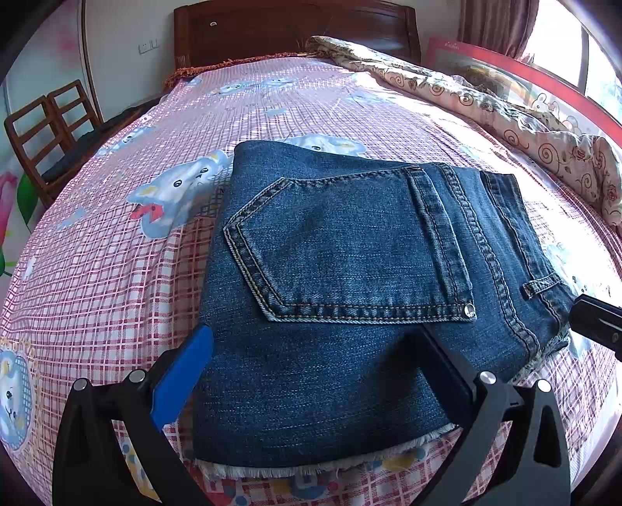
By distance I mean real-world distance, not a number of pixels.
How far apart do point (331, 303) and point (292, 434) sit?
61 mm

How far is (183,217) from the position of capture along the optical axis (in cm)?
19.6

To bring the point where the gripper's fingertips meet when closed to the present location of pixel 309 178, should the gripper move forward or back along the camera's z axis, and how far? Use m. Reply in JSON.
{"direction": "forward", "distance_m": 0.036}

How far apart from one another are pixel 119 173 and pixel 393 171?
407 millimetres

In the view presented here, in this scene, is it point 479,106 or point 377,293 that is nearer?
point 377,293

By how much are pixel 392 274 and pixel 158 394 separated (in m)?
0.115

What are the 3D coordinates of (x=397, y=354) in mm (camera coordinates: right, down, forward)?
(39, 41, 96)

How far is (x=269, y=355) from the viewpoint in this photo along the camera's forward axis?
95 millimetres

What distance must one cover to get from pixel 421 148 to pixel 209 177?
301 millimetres

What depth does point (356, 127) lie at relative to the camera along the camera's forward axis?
340mm

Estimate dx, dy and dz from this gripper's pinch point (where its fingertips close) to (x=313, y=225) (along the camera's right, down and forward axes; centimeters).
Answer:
(0.2, -5.5, 0.2)

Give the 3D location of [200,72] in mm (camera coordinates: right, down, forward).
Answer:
(-557, -961, 832)

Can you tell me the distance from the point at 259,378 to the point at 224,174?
224mm

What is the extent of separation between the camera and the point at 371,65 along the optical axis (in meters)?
0.720

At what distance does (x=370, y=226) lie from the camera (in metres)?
0.132

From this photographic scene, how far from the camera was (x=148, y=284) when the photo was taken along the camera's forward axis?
5.96 inches

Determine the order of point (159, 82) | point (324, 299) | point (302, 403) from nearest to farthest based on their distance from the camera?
point (302, 403) → point (324, 299) → point (159, 82)

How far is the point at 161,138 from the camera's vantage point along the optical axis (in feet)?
1.182

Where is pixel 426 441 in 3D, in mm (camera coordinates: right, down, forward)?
(51, 79, 74)

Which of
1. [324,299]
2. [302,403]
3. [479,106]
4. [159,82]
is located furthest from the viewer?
[159,82]

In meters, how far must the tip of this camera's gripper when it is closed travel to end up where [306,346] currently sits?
0.033

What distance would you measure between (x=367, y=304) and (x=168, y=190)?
0.245m

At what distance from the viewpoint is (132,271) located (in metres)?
0.158

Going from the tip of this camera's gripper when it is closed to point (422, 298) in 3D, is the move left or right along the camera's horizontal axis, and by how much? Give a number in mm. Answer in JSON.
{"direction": "right", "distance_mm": 57}

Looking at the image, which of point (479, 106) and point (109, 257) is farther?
point (479, 106)

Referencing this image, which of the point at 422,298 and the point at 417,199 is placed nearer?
the point at 422,298

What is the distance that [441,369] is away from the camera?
0.076m
